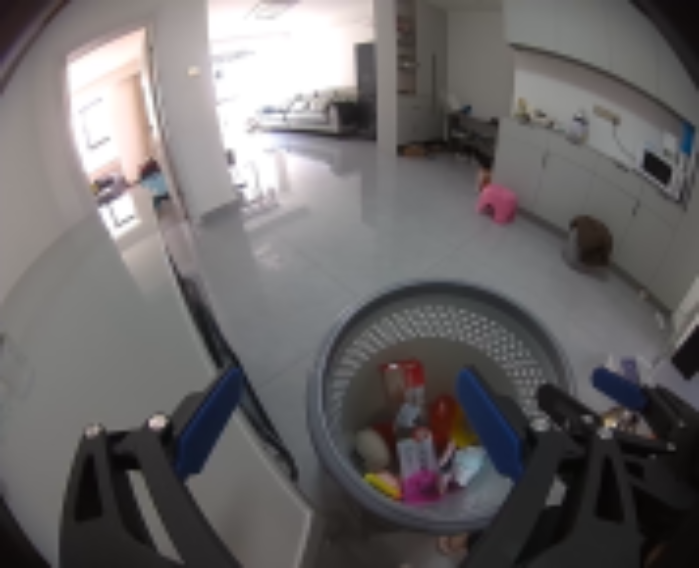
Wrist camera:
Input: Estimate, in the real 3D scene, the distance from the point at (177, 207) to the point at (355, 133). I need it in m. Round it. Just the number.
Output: 3.1
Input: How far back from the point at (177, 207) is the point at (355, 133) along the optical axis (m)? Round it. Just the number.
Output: 1.7
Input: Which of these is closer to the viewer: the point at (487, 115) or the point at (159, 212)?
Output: point at (159, 212)
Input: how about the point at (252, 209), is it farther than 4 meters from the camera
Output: no
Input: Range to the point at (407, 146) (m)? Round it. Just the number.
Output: 3.1
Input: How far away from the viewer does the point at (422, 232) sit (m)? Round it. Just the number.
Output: 1.7
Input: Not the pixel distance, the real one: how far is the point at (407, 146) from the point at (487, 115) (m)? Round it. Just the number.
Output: 1.3
